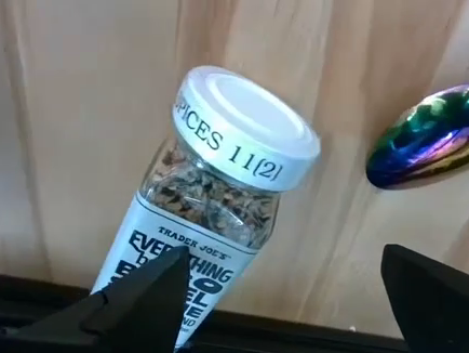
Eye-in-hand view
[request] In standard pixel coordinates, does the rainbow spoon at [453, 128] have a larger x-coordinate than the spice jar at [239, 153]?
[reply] yes
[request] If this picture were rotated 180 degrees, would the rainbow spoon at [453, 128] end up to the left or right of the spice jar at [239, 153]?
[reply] left
